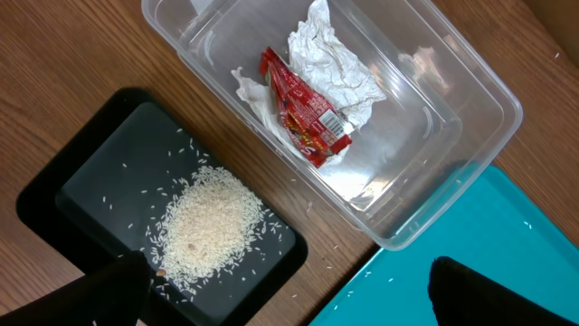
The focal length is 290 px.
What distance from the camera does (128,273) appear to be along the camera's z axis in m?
0.083

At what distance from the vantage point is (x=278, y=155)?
0.355 metres

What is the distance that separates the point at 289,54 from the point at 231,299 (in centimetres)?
29.7

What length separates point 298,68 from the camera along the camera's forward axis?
0.319m

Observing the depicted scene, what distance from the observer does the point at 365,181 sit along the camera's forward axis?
14.33 inches

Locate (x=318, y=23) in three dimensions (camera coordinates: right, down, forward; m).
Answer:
(0.031, -0.156, 0.324)

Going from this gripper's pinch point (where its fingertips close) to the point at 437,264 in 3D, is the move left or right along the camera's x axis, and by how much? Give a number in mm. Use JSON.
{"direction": "right", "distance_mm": 48}

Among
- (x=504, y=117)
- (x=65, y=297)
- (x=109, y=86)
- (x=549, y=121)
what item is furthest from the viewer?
(x=549, y=121)

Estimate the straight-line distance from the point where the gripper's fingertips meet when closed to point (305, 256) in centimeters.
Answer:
27.7

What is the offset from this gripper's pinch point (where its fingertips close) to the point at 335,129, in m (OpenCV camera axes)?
(0.049, -0.071, 0.226)

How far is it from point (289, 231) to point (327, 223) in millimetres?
48

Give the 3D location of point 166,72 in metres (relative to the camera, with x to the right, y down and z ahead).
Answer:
(-0.145, -0.106, 0.340)

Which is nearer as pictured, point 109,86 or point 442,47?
point 442,47

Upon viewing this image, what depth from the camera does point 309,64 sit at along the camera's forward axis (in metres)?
0.318

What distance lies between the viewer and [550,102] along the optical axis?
0.381 m

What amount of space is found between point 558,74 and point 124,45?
0.543m

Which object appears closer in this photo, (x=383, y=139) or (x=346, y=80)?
(x=346, y=80)

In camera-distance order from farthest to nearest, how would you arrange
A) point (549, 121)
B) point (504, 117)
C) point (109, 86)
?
point (549, 121) > point (109, 86) > point (504, 117)

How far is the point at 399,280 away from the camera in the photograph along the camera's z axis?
0.374 m

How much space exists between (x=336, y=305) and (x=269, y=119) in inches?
9.77

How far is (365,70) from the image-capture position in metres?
0.323

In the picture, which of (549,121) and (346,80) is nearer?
(346,80)

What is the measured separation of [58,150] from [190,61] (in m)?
0.196

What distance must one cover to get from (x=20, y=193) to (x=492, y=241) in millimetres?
570

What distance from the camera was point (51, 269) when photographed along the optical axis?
13.43 inches

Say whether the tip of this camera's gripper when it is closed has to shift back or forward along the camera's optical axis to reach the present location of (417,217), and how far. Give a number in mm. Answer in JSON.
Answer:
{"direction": "forward", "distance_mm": 184}

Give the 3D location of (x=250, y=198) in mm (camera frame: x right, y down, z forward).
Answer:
(-49, 42, 353)
